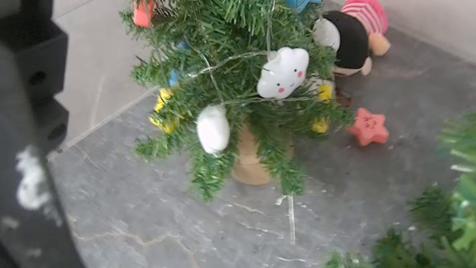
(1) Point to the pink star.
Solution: x=369, y=126
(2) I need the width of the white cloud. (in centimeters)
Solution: 4.0 cm
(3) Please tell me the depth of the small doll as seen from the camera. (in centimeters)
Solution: 56.7 cm
